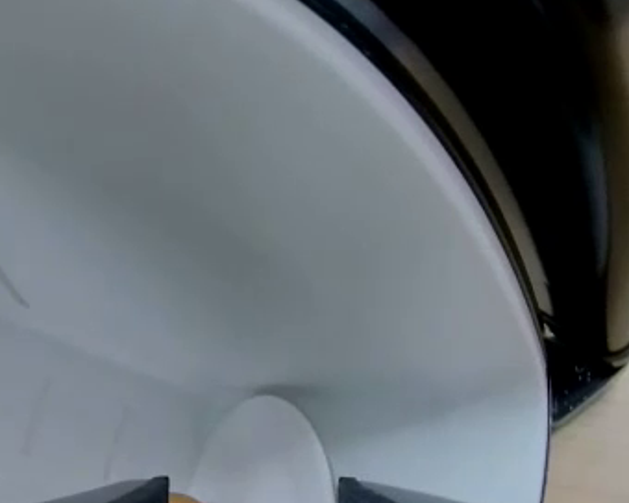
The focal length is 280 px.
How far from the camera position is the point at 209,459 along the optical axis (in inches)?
5.58

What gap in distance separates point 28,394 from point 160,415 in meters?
0.089

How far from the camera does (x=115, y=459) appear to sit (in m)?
0.112

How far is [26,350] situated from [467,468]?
230 millimetres

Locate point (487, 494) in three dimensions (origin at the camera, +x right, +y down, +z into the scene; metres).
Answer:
(0.058, 0.067, 0.060)

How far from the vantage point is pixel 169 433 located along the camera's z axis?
143mm

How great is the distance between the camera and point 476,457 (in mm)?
69

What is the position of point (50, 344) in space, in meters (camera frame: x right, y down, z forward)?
(-0.160, 0.046, 0.117)

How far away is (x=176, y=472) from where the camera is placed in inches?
5.24

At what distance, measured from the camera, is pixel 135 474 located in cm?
11.6

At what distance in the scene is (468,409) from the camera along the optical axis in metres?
0.075

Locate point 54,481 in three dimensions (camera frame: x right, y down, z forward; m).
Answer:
(-0.153, 0.128, 0.081)

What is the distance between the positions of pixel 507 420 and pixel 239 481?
0.451 ft

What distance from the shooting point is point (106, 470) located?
105mm

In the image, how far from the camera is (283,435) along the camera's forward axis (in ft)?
0.369
